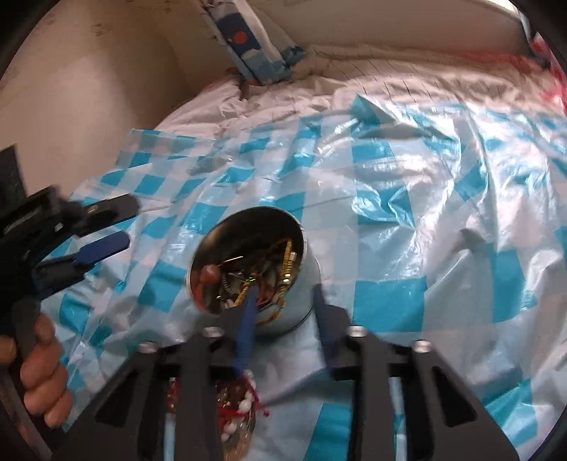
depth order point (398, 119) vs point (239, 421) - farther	point (398, 119)
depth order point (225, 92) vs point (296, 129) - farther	point (225, 92)
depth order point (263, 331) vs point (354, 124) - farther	point (354, 124)
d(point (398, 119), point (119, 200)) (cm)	39
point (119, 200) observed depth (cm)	12
